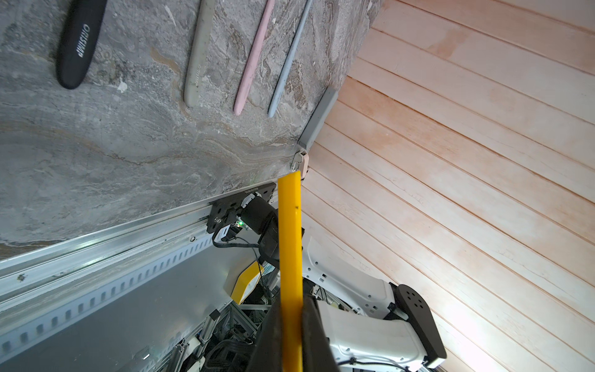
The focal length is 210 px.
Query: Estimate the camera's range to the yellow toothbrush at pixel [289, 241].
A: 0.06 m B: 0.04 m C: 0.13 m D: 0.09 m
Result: D
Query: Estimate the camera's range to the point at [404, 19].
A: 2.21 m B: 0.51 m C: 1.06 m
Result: B
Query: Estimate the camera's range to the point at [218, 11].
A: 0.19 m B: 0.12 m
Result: A
